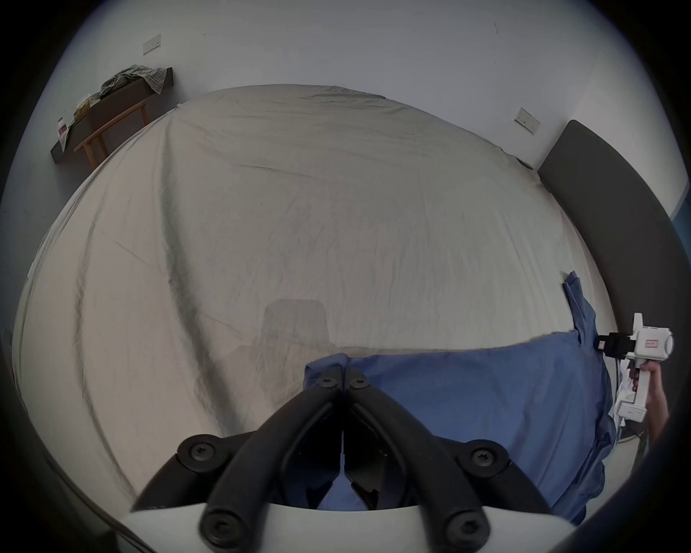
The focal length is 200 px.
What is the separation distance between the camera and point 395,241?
22.9 centimetres

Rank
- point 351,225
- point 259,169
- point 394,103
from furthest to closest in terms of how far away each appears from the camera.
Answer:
point 394,103
point 259,169
point 351,225

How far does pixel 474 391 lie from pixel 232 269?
26.2 cm

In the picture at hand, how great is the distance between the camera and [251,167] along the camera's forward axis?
26.3cm

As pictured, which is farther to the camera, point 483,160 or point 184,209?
point 483,160

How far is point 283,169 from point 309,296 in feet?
0.69

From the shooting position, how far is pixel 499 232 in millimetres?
293

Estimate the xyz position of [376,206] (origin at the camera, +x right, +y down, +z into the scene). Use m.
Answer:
(0.041, -0.094, 0.257)

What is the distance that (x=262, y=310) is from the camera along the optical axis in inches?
6.43

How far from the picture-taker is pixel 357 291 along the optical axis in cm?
18.8

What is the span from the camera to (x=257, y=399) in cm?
12.7

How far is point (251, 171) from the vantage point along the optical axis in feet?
0.85

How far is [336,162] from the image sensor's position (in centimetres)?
30.0

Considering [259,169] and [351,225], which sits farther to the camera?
[259,169]

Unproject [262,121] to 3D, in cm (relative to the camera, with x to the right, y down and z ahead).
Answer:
(-20.3, -38.2, 37.6)

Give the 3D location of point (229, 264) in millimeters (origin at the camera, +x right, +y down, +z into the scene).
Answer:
(-113, -13, 179)

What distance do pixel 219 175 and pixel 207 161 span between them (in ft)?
0.23

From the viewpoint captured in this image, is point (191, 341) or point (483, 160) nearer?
point (191, 341)

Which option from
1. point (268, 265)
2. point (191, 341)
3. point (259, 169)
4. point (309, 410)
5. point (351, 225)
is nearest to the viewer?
point (309, 410)

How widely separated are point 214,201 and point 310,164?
15.5 centimetres

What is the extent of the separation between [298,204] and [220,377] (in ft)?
0.67

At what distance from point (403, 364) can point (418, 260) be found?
117mm

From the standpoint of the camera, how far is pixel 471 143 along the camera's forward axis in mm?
610
